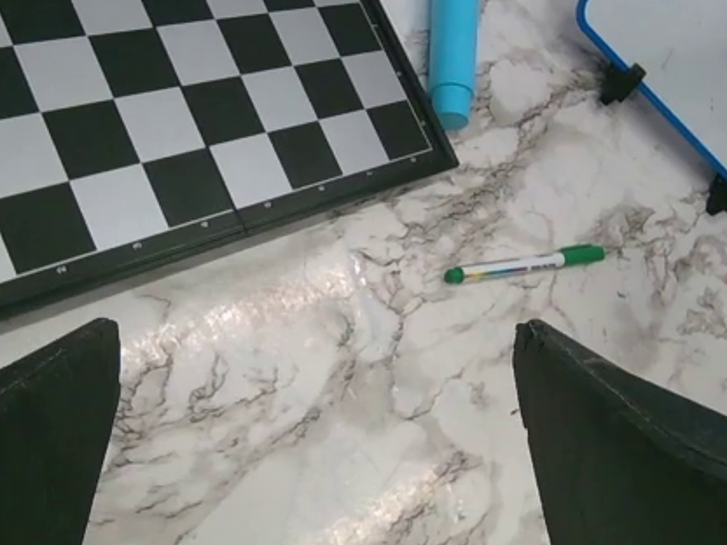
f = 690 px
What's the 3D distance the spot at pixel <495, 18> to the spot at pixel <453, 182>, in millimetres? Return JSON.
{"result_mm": 164}
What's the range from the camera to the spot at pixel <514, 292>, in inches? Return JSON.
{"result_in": 18.1}
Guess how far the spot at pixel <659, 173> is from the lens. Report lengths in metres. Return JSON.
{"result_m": 0.582}
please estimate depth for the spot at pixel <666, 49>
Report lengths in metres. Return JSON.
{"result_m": 0.547}
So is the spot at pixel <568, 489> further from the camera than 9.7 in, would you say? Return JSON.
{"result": false}
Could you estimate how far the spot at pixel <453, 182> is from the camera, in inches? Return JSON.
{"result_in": 18.1}
